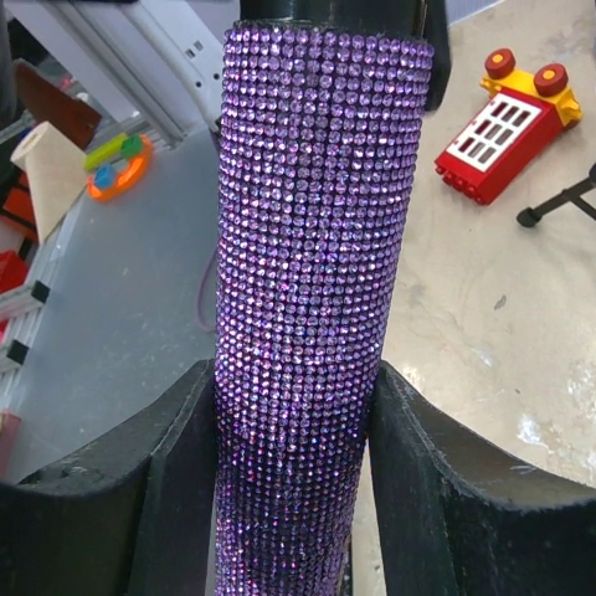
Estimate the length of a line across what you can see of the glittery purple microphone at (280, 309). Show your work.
Real size ≈ 3.6 cm
Opposite edges: (217, 307), (387, 315)
Apparent size = √((387 − 217)² + (315 − 307)²) = 170 px
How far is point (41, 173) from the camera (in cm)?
93.7
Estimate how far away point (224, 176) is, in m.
0.106
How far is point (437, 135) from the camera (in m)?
0.594
